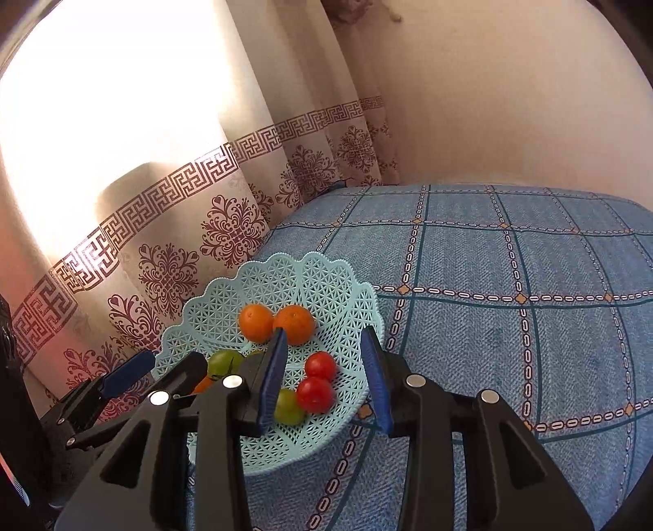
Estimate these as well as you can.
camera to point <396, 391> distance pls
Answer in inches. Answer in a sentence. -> Along the camera's viewing axis, point <396, 391> is 2.9 inches out.
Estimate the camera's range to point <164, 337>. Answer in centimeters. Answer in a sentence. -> The estimated depth of point <164, 337> from the camera is 21.3 centimeters.
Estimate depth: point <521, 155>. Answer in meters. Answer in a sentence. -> Along the camera's viewing axis, point <521, 155> is 0.693 meters out.
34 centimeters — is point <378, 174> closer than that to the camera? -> no
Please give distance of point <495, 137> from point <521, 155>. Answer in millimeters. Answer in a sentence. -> Point <521, 155> lies at a distance from point <495, 137> of about 133 millimeters.
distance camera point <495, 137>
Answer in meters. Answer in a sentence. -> Point <495, 137> has a depth from the camera of 0.716 meters.
